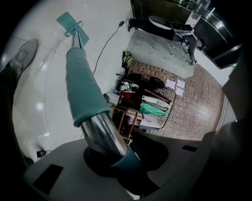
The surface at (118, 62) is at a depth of 107.2 cm.
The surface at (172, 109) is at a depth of 143.3 cm.
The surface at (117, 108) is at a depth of 100.5 cm.
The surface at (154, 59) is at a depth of 113.0 cm.
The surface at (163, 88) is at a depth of 124.8 cm.
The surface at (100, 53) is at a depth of 60.5 cm.
